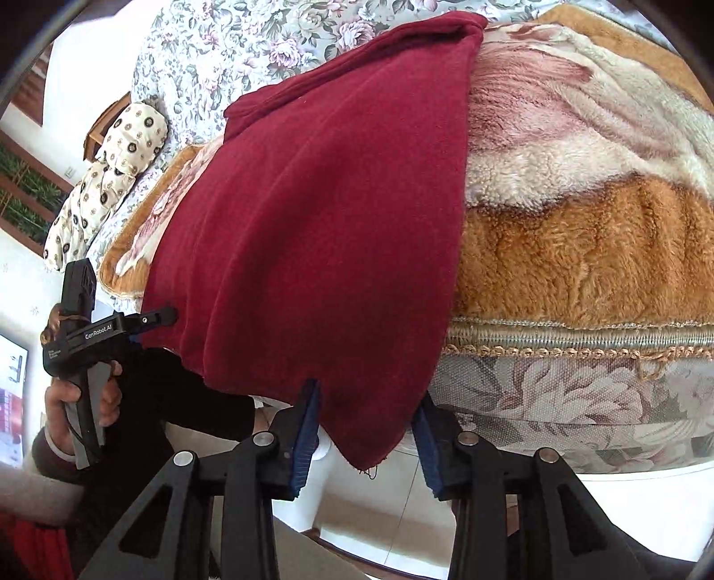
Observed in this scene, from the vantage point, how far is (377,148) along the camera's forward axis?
100 mm

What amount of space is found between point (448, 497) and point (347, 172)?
0.406ft

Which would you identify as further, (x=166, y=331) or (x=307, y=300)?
(x=166, y=331)

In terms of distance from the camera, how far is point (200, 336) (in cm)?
17.2

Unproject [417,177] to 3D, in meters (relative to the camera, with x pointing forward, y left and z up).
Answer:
(0.092, -0.022, 0.052)

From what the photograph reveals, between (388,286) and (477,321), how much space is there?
34 millimetres

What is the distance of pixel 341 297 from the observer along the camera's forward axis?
105 millimetres

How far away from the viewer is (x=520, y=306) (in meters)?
0.080

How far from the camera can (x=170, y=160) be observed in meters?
0.584

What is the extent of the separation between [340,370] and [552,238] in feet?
0.308

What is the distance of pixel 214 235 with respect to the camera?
6.65 inches

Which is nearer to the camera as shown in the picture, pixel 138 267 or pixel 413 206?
pixel 413 206

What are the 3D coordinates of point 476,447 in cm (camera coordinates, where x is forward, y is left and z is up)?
(7.0, -3.5, -3.9)

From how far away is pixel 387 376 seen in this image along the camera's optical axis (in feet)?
0.341

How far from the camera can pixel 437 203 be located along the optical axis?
0.292ft

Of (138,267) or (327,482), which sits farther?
(327,482)

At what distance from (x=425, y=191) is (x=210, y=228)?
15.6cm

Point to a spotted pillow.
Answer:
[112,170]
